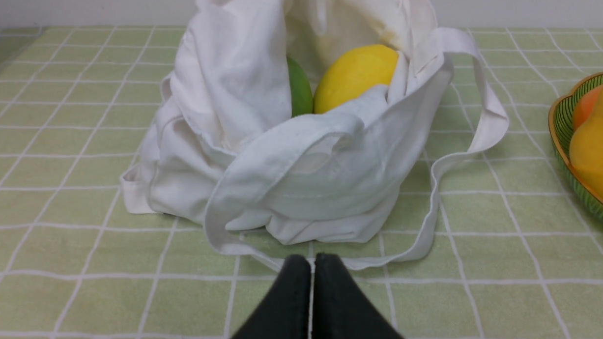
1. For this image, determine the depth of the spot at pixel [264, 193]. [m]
Roughly 0.211 m from the viewpoint.
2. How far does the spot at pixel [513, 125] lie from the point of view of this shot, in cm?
It's about 39.4 cm away.
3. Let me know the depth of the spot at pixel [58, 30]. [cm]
It's 51.9 cm away.
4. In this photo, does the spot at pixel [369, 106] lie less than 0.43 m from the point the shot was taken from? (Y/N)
Y
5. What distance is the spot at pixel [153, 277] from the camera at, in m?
Depth: 0.266 m.
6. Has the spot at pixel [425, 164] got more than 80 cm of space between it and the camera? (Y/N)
N
